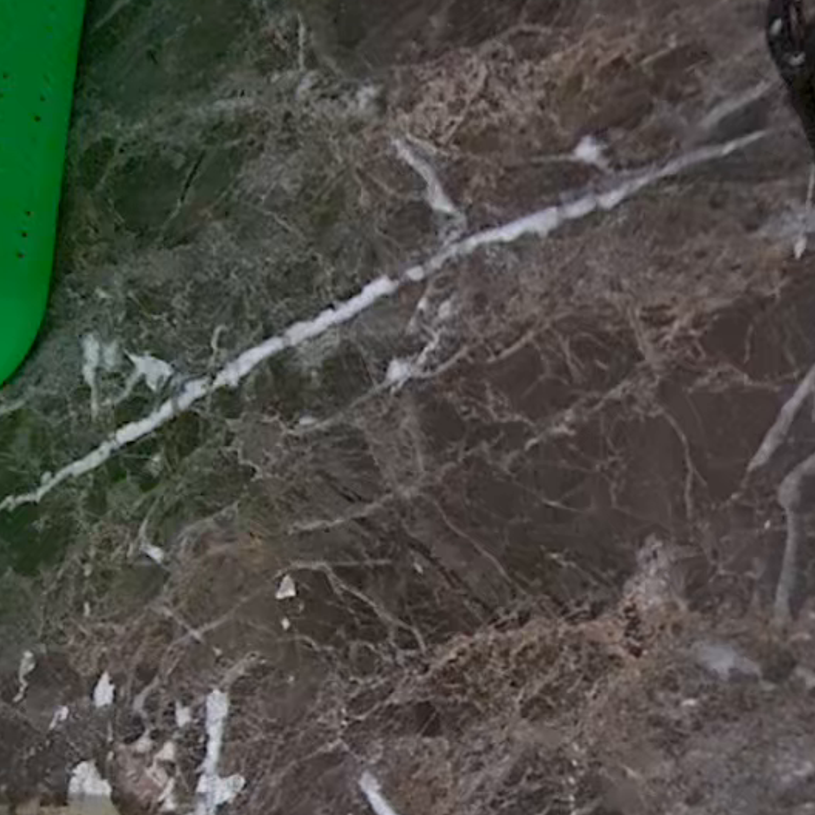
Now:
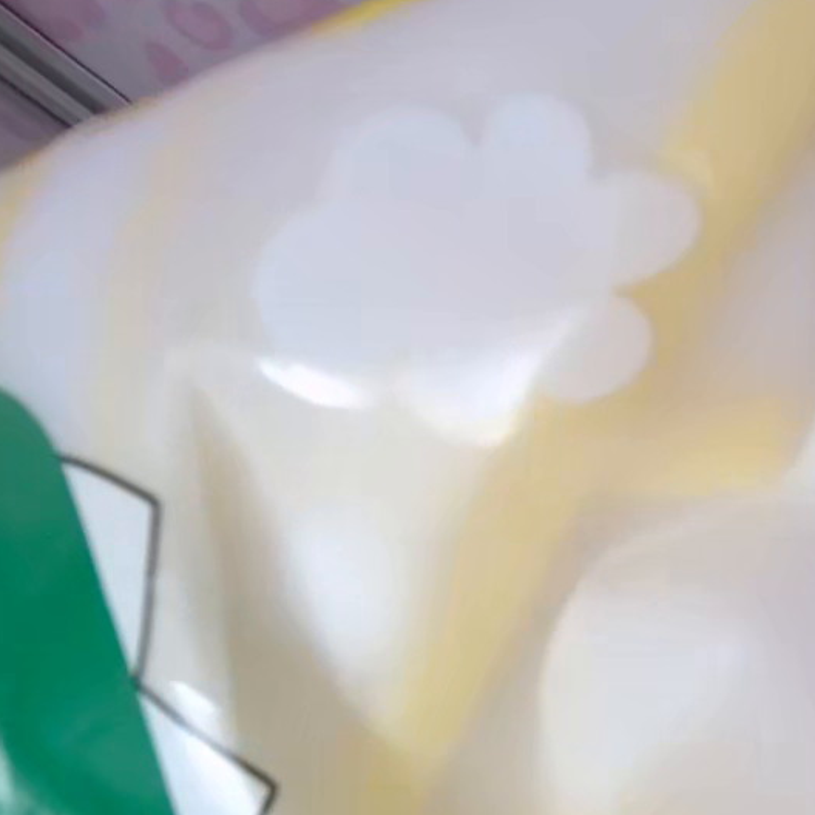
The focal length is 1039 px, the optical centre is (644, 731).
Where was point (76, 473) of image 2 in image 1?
moved
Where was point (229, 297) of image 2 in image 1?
moved
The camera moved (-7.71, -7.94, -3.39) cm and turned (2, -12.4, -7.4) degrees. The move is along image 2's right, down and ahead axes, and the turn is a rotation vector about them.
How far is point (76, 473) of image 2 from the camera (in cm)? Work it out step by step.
In image 1: it moved, so can't triangulate
Estimated depth ≈ 10.8 cm
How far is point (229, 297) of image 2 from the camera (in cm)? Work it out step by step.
In image 1: it moved, so can't triangulate
Estimated depth ≈ 9.8 cm
